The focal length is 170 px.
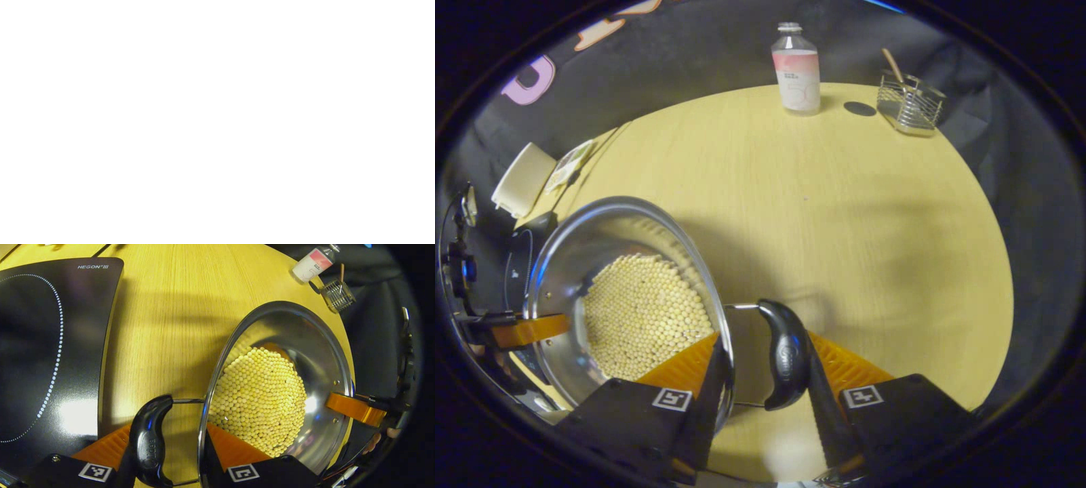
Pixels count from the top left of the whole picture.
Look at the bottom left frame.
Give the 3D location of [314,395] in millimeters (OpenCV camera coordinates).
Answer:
(158, 52, 235)

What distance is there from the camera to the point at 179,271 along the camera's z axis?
0.194m

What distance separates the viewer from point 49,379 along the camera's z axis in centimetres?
7.0

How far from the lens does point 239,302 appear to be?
0.228m

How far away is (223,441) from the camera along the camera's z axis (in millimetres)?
113

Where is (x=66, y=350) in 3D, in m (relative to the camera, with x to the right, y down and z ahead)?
(-0.099, -0.011, 0.080)

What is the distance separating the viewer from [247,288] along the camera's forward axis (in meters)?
0.247

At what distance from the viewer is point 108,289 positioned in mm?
101

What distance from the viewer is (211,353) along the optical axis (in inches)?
7.34

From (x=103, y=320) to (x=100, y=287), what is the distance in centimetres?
3.7

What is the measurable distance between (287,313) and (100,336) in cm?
17.0

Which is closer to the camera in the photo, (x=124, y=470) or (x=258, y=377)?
(x=124, y=470)

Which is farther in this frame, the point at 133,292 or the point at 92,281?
the point at 133,292

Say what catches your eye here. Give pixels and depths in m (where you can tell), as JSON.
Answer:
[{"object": "steel pot", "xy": [308, 341], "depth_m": 0.206}, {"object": "round wooden table", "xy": [171, 294], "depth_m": 0.179}, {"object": "black induction cooktop", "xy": [11, 359]}]

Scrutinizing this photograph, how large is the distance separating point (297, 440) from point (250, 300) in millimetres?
246

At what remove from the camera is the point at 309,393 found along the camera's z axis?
235mm

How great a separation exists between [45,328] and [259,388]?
224 mm

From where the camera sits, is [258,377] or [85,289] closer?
[85,289]
